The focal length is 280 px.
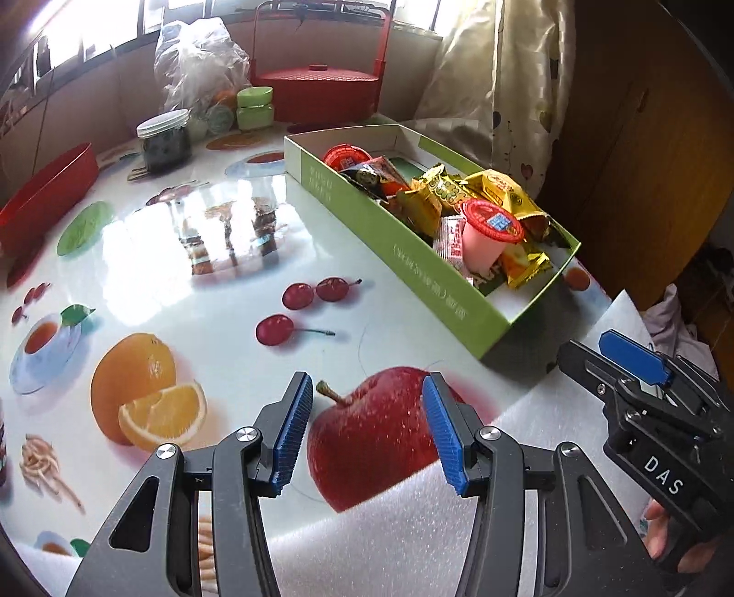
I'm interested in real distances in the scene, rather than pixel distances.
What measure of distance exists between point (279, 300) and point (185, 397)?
7.5cm

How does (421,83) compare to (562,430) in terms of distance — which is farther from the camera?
(421,83)

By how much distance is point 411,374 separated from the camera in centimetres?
14.1

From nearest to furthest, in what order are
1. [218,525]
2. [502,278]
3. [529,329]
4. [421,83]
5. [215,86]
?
[218,525] < [529,329] < [502,278] < [215,86] < [421,83]

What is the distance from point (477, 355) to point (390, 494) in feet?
0.290

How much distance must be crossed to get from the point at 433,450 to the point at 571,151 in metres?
0.838

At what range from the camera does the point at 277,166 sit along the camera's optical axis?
9.95 inches

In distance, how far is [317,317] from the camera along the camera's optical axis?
15.3 centimetres

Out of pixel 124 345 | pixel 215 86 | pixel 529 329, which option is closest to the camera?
pixel 124 345

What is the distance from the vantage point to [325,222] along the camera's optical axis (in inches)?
8.00

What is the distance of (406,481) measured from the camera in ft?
0.344

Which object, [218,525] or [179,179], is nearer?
[218,525]

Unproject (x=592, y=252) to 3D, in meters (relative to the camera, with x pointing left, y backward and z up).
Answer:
(-0.727, -0.669, 0.177)

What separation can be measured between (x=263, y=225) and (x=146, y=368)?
12.8cm

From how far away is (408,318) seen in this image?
16.1 centimetres

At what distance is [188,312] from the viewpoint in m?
0.141

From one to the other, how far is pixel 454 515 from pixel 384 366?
83 mm

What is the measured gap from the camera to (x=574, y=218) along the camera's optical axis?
0.705 m

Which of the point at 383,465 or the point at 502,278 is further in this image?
the point at 502,278

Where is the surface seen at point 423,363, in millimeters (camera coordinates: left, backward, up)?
(-31, -145, -29)

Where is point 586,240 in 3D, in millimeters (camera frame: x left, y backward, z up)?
(-714, -681, 216)

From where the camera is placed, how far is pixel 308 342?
0.143 meters

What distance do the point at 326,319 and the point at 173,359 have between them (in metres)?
0.088
